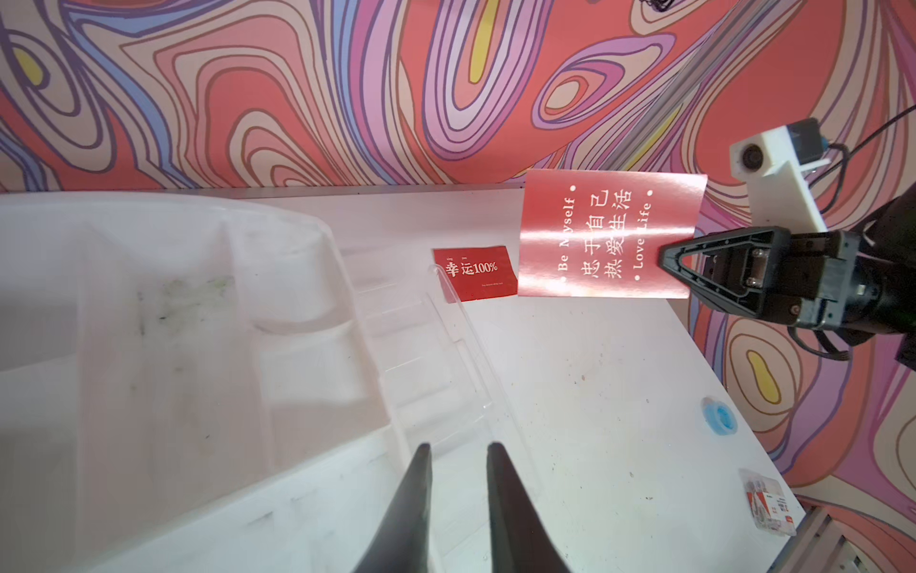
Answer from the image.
relative position of the red postcard at <599, 219> wrt fingertips in gripper coords
Answer:
11.4 centimeters right, 1.2 centimeters up, 19.3 centimeters forward
